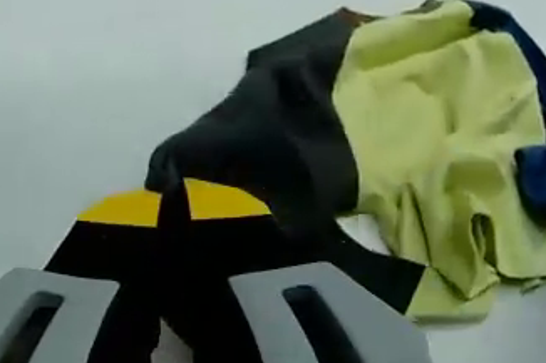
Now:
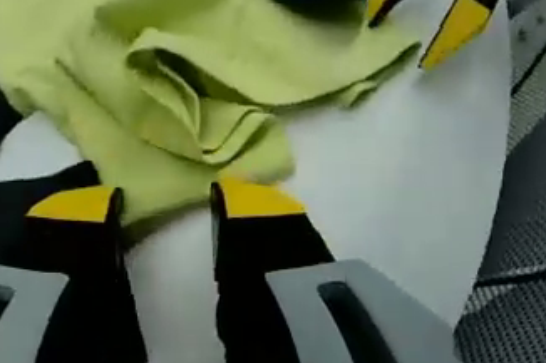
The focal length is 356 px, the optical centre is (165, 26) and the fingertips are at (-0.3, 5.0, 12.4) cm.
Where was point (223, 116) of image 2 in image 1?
[482, 270]
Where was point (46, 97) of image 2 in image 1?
[392, 211]
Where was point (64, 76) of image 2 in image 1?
[410, 200]
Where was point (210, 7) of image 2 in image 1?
[499, 191]
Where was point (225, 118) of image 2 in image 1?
[482, 272]
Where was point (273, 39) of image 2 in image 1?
[514, 226]
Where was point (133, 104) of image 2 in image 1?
[444, 242]
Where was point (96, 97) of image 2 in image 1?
[424, 227]
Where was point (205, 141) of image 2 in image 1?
[472, 283]
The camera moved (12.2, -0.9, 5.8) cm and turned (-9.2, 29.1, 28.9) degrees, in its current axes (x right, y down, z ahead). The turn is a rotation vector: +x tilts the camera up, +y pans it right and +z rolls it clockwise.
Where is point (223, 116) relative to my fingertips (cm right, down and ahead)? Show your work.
Same point in image 1: (482, 270)
Lens distortion: too large to triangulate
Estimated depth ≈ 14.9 cm
Right of the camera ≈ 2.5 cm
Down from the camera ≈ 3.9 cm
From the fingertips = (right, down, depth) - fingertips = (2.5, 3.9, 14.9) - (-0.3, 5.0, 12.4) = (2.8, -1.1, 2.5) cm
Would closing now pinch that exact spot? no
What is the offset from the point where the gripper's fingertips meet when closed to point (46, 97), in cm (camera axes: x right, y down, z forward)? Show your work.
Same point in image 1: (392, 211)
Lens distortion: too large to triangulate
Estimated depth ≈ 16.4 cm
Right of the camera ≈ -5.8 cm
Down from the camera ≈ 3.5 cm
From the fingertips = (right, down, depth) - fingertips = (-5.8, 3.5, 16.4) - (-0.3, 5.0, 12.4) = (-5.5, -1.5, 4.0) cm
Would closing now pinch that exact spot? no
